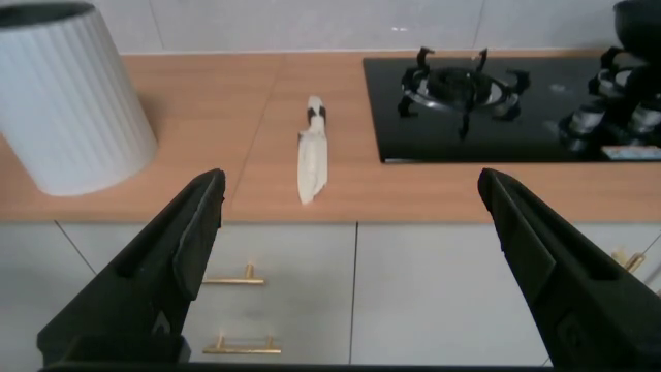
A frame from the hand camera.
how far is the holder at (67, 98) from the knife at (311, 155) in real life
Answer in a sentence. Measured in 3D, the distance from the knife at (311, 155) to the holder at (67, 98) is 27.7 cm.
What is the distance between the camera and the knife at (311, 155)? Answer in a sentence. The camera sees the knife at (311, 155) at a depth of 42.7 cm.
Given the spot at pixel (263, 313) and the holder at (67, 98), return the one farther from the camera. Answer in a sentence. Between the spot at pixel (263, 313) and the holder at (67, 98), the greater distance from the camera belongs to the spot at pixel (263, 313).
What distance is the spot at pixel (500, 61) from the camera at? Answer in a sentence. From the viewpoint of this photo, the spot at pixel (500, 61) is 72.1 cm away.
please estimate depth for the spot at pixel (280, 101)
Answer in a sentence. Measured from the camera, the spot at pixel (280, 101) is 55.2 cm away.
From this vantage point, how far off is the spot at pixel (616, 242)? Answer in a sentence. The camera sees the spot at pixel (616, 242) at a depth of 42.9 cm.
